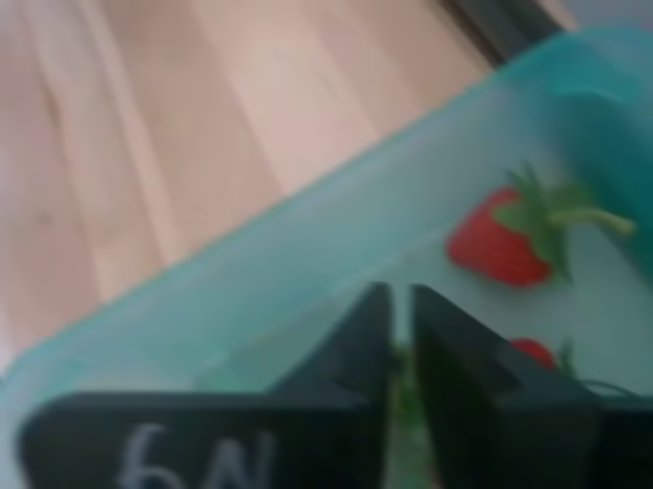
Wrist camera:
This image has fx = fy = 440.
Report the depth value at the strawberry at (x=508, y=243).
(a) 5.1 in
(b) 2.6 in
a
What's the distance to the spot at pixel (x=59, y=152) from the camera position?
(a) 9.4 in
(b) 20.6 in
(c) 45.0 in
a
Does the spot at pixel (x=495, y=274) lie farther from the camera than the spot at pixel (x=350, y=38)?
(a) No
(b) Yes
a
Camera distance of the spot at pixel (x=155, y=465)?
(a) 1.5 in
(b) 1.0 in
a
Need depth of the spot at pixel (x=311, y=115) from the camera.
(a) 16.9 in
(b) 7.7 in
b
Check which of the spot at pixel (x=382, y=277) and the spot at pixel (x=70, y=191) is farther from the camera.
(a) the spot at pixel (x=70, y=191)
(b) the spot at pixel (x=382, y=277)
a
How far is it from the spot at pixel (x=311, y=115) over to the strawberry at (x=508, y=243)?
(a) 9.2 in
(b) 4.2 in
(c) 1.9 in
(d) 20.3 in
b
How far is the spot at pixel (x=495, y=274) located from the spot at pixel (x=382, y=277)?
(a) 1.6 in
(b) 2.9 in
a
